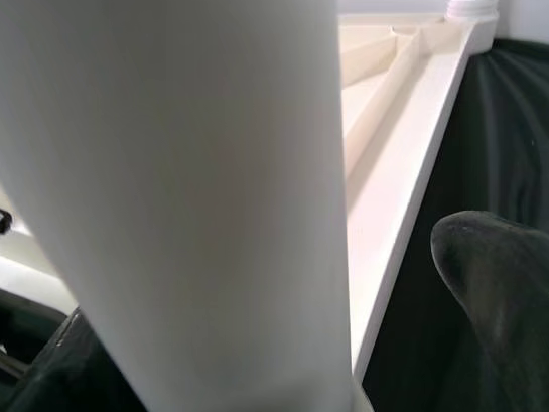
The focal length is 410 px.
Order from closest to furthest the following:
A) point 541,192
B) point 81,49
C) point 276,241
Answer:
point 81,49 < point 276,241 < point 541,192

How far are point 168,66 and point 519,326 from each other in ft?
0.217

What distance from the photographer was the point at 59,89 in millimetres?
50

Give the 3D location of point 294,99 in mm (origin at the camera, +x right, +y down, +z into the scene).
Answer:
(3, -17, 65)

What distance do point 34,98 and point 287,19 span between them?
0.035m

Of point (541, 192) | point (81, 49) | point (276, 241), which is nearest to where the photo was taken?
point (81, 49)

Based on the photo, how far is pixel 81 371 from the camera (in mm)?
66

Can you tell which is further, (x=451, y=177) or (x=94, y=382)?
(x=451, y=177)

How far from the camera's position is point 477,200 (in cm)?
31.8

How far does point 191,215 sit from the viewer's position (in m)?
0.062

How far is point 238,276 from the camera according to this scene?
6.8 cm

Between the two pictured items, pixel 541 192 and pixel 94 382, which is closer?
pixel 94 382

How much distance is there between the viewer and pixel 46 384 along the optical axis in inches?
2.46

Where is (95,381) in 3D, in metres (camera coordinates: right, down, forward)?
(-0.029, 0.028, 0.067)

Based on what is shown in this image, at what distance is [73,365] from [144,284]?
0.057 ft

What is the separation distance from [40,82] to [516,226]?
0.292ft

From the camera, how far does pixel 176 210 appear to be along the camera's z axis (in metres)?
0.061

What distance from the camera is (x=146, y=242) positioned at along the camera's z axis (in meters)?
0.062

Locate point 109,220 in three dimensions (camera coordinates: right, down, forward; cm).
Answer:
(-2.4, 0.2, 6.0)

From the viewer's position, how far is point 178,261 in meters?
0.064

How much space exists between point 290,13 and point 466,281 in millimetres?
59

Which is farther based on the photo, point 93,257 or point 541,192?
point 541,192

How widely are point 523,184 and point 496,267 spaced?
30.5cm
